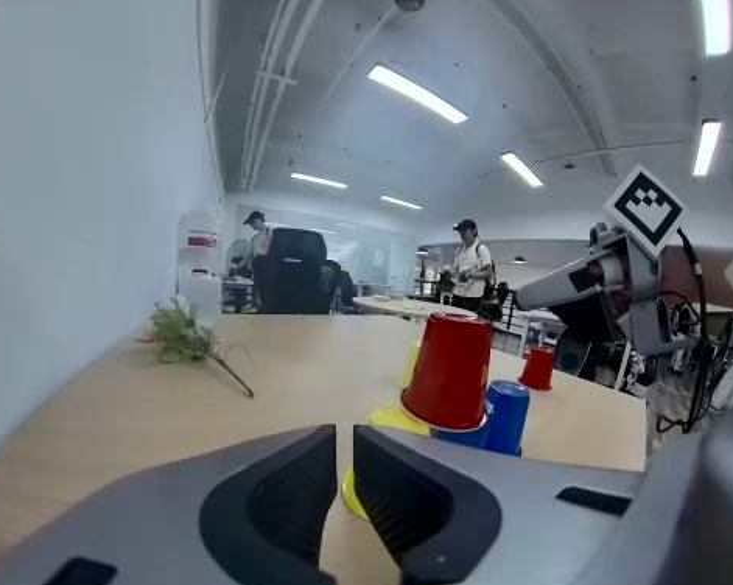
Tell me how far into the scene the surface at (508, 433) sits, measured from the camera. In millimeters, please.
The surface at (508, 433) is at a depth of 204 millimeters.

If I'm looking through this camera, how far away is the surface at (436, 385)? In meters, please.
The surface at (436, 385) appears at a camera distance of 0.155 meters.

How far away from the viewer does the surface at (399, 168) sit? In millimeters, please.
The z-distance from the camera to the surface at (399, 168) is 5321 millimeters.

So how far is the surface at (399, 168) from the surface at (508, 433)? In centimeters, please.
The Euclidean distance from the surface at (399, 168) to the surface at (508, 433) measures 602.8 centimeters.

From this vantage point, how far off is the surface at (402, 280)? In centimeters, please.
Relative to the camera, the surface at (402, 280) sits at a depth of 623.6 centimeters.

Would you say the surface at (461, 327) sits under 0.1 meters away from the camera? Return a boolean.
False

